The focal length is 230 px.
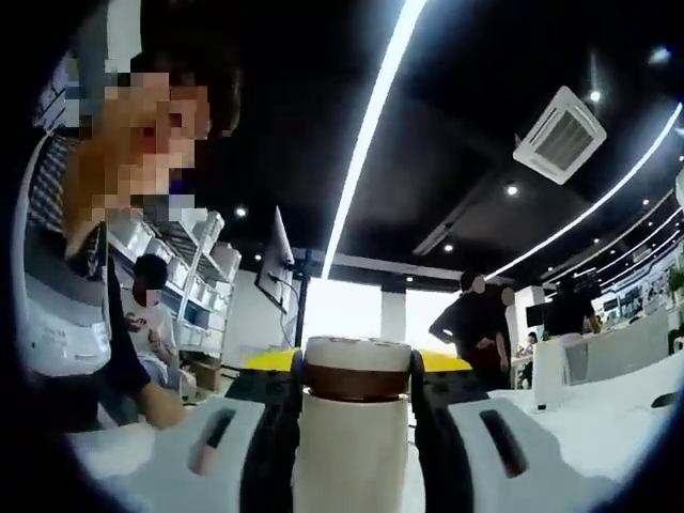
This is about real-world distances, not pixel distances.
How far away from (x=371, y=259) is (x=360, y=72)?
3468mm

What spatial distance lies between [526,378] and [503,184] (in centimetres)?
350.2

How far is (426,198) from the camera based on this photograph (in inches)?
114.07

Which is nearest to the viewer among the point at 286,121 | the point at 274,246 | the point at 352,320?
the point at 274,246

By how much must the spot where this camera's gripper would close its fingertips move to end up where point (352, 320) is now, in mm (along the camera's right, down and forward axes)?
(-42, 1463, 4588)

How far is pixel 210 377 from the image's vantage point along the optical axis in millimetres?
2049

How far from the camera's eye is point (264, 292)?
80.4 centimetres

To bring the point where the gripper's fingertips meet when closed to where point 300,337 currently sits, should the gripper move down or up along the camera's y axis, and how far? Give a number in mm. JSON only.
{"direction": "down", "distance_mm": 331}

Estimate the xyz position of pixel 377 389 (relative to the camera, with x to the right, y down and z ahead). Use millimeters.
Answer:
(11, 63, 88)

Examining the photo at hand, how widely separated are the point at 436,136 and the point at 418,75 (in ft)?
2.350

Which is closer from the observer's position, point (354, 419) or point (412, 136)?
point (354, 419)

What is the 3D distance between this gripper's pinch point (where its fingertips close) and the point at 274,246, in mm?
824

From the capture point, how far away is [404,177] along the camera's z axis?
264.3 cm

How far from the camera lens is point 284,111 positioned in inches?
75.64

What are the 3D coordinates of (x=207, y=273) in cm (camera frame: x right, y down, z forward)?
(-201.3, 32.3, 264.2)

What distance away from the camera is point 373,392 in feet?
0.285

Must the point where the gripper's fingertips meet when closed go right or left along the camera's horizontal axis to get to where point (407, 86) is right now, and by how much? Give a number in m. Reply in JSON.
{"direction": "right", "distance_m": 0.479}

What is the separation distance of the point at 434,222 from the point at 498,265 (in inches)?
90.21

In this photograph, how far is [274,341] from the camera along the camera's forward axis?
4.068m

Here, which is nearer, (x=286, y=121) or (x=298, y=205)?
(x=286, y=121)

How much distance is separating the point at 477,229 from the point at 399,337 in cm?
287.5

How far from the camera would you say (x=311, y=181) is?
278.2cm

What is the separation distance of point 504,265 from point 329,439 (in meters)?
5.248

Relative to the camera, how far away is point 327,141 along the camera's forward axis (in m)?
2.251

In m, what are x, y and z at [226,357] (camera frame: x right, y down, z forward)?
(-2.547, 2.154, 3.610)

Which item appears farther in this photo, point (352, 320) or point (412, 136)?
point (352, 320)

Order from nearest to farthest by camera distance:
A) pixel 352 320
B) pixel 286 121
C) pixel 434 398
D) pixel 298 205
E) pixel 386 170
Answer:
pixel 434 398, pixel 286 121, pixel 386 170, pixel 298 205, pixel 352 320
